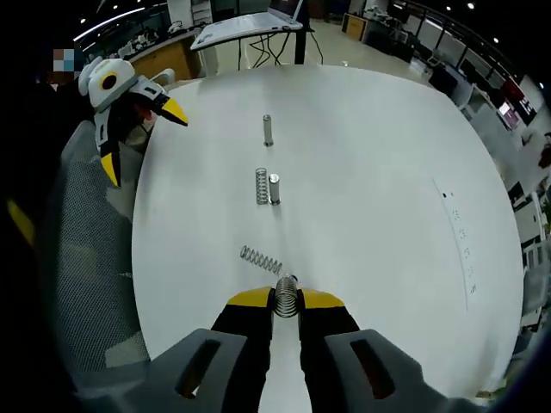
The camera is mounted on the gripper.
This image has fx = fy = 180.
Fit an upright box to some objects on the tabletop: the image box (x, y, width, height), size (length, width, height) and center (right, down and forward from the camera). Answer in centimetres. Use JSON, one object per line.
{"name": "silver metal pin", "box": [269, 174, 12, 31], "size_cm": [1.1, 1.0, 5.8], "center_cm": [-0.2, -1.8, 22.3]}
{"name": "silver metal pin", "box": [263, 114, 11, 33], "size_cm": [1.2, 1.0, 5.8], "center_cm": [-1.2, -11.3, 26.4]}

